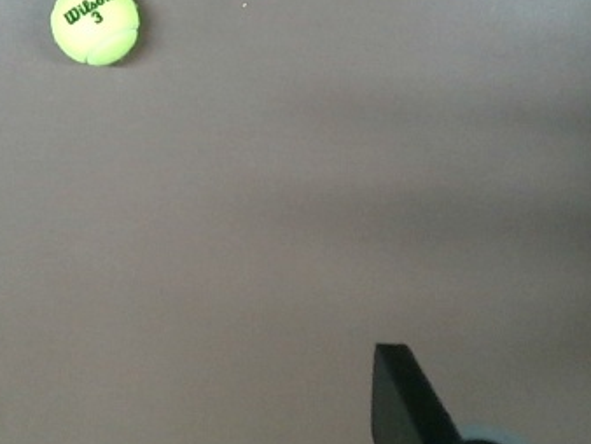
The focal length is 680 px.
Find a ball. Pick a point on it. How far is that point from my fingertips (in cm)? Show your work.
Where the fingertips would meet: pixel (174, 380), depth ≈ 16.4 cm
Ball: pixel (97, 21), depth ≈ 51.8 cm
Ahead = object depth - fingertip depth = 51.8 - 16.4 = 35.4 cm
Right of the fingertips ≈ -8.1 cm
Down from the fingertips ≈ -14.1 cm
Distance = sqrt(ahead^2 + right^2 + down^2) = sqrt(35.4^2 + (-8.1)^2 + (-14.1)^2) = 39.0 cm
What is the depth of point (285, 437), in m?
0.637
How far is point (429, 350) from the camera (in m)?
0.627
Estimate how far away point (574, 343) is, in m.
0.629
